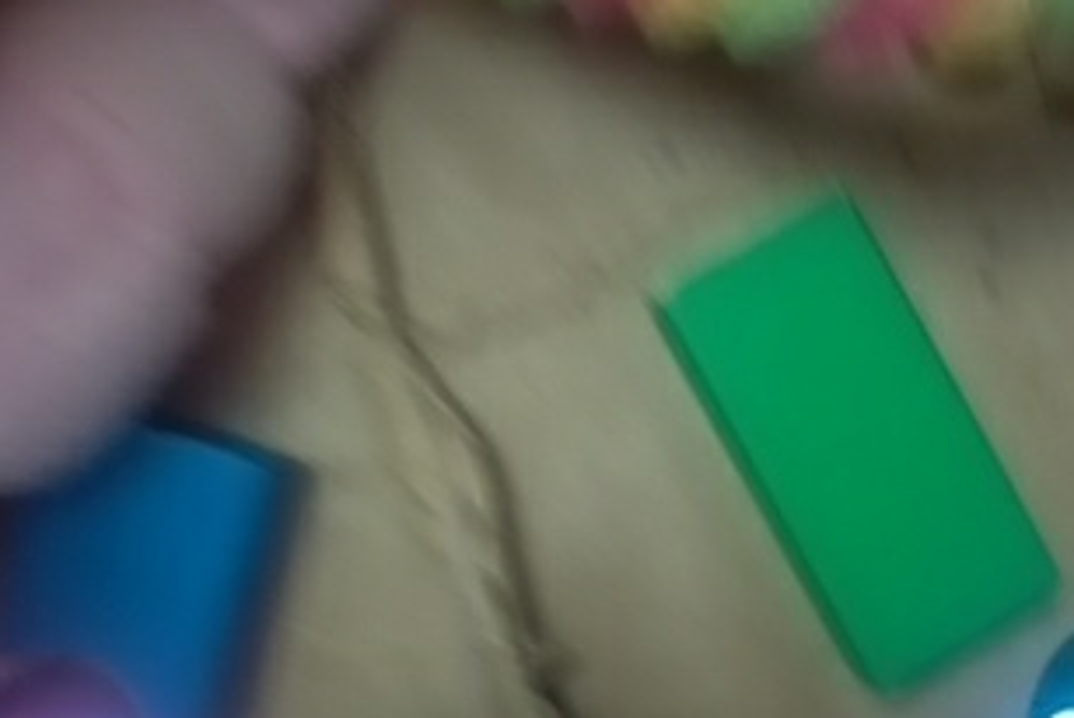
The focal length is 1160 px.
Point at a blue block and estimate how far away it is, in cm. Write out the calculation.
Location: (141, 569)
Edges: (7, 541), (251, 627)
Apparent size = √((251 - 7)² + (627 - 541)²) = 259 px
Real size ≈ 3.8 cm
Depth = focal length × real size / apparent size = 1160 × 3.8 / 259 = 17.0 cm
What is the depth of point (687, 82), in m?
0.189
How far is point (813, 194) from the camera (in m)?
0.186
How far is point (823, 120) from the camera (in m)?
0.187
